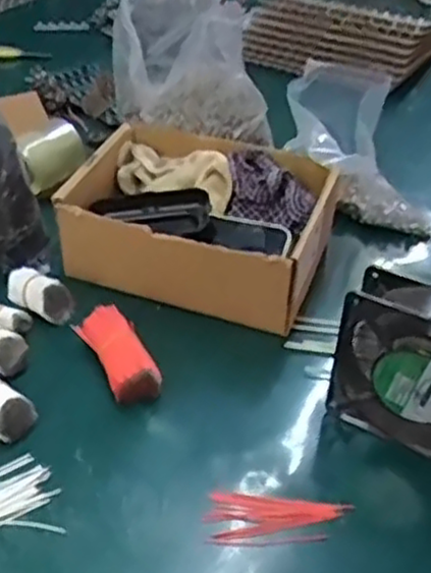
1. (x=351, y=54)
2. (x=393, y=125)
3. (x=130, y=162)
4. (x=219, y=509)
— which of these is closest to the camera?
(x=219, y=509)

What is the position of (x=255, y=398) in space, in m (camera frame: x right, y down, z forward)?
(0.031, 0.089, 0.601)

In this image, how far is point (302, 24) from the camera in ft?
3.875

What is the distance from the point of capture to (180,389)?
0.594 m

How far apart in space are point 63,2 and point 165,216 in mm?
812

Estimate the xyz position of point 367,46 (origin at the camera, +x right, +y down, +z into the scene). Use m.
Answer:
(0.223, -0.355, 1.136)

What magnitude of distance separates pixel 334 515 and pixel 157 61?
0.447m

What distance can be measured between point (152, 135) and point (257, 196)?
13.7cm

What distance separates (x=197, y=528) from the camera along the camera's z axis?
495 mm

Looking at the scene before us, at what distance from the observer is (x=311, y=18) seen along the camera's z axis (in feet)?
3.874

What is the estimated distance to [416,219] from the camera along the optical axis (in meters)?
0.781

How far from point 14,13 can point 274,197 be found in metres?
0.883

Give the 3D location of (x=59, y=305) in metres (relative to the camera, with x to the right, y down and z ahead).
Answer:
(-0.135, 0.017, 0.645)

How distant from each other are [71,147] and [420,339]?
445mm

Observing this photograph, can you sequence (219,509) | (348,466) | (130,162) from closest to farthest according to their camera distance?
(219,509) < (348,466) < (130,162)

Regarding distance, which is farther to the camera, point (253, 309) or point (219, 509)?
point (253, 309)

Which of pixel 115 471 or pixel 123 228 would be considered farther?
pixel 123 228

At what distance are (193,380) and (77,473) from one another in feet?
0.423

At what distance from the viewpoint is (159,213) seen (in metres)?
0.696

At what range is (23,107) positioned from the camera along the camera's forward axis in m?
0.957

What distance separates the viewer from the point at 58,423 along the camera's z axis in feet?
1.813

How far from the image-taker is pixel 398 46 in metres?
1.124

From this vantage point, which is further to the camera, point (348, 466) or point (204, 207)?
point (204, 207)
